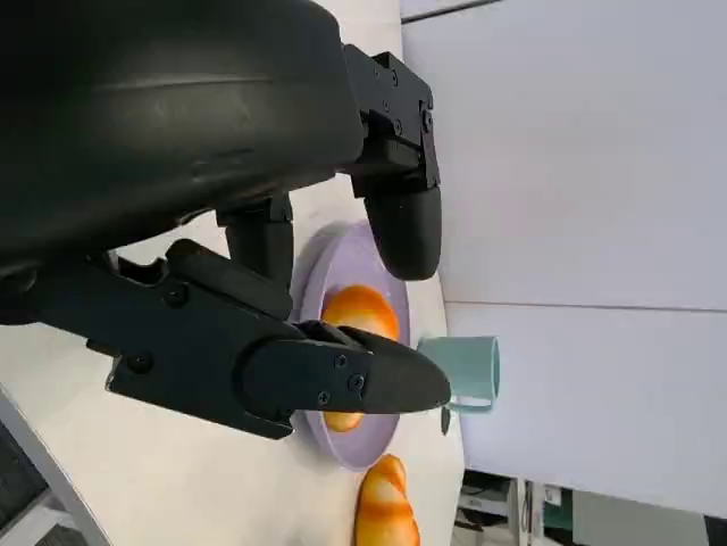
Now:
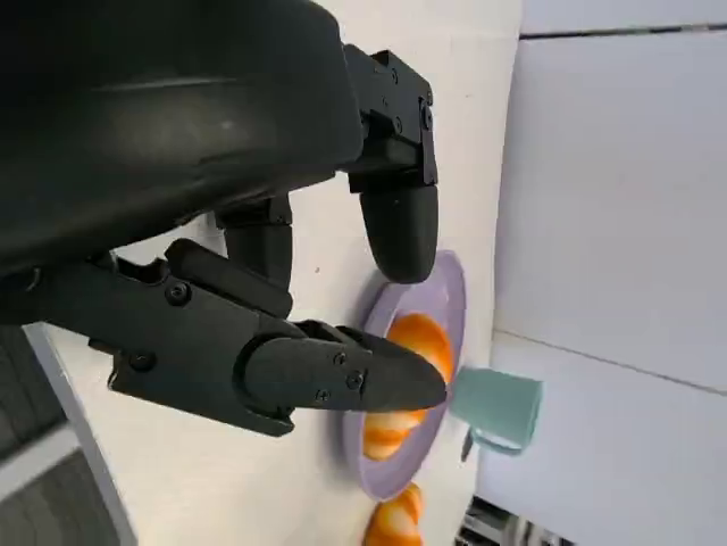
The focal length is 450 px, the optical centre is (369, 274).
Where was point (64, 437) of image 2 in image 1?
[40, 516]
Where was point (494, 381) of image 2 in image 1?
[452, 345]
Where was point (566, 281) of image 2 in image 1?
[498, 239]
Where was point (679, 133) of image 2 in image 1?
[561, 80]
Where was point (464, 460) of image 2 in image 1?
[445, 432]
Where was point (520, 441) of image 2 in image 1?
[489, 397]
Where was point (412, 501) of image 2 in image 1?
[393, 468]
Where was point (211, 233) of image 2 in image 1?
hidden
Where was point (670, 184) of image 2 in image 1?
[565, 128]
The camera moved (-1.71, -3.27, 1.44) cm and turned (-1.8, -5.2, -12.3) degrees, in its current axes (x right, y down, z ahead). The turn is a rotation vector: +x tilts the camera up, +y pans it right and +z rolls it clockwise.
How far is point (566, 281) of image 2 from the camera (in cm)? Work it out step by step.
Match in image 1: (498, 239)
Lens distortion: small
Without the rotation = (498, 239) rotated by (1.8, 5.2, 12.3) degrees = (550, 257)
Shift in y = 257 - 281 = -24 px
Pixels from centre = 257 - 274 = -17 px
Depth = (focal length * move down - pixels from centre * move ahead) / shift = (450 * (-3.27) - (-17) * 1.44) / (-24) = (-1471.5 - (-24.48)) / (-24) = -1447.02 / (-24) = 60.3 cm
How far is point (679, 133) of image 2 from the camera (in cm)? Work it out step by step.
Match in image 1: (561, 80)
Lens distortion: small
Without the rotation = (561, 80) rotated by (1.8, 5.2, 12.3) degrees = (656, 106)
Shift in y = 106 - 133 = -27 px
Pixels from centre = 106 - 274 = -168 px
Depth = (focal length * move down - pixels from centre * move ahead) / shift = (450 * (-3.27) - (-168) * 1.44) / (-27) = (-1471.5 - (-241.92)) / (-27) = -1229.58 / (-27) = 45.5 cm
